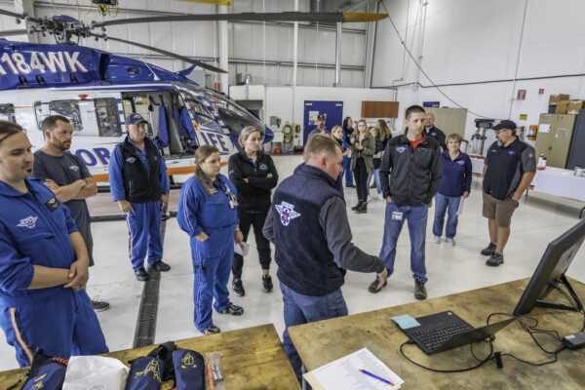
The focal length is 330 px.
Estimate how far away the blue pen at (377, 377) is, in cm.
125.7
